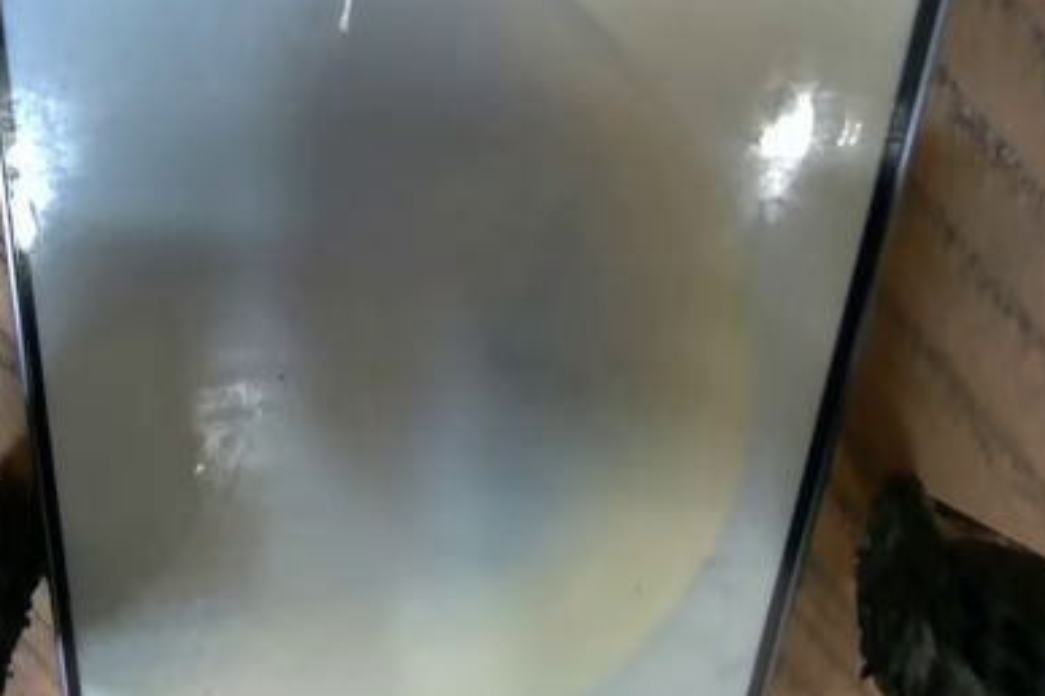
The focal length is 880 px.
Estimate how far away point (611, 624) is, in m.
0.100
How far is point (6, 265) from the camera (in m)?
0.086
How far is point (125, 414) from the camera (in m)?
0.090
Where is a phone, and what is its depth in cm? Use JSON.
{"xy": [460, 6], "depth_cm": 7.7}
